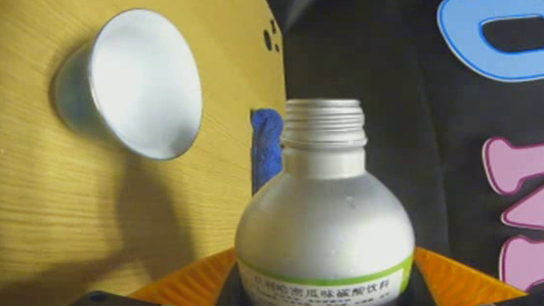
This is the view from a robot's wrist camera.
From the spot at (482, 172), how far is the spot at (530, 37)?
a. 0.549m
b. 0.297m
b
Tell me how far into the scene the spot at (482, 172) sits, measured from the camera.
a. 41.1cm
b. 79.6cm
a
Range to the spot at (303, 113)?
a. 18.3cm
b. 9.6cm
b
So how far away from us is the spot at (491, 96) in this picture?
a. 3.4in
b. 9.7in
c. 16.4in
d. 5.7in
c
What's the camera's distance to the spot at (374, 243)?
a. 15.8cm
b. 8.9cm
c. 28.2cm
b
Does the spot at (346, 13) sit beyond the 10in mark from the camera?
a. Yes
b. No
a
